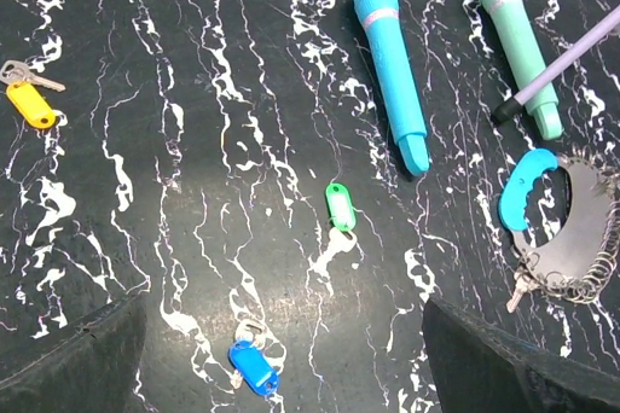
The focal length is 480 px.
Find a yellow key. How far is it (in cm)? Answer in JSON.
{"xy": [23, 94], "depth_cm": 39.5}
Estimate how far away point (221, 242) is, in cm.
40.1
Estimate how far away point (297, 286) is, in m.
0.404
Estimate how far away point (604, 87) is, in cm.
58.3
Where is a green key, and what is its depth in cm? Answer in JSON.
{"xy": [337, 197], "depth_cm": 43.5}
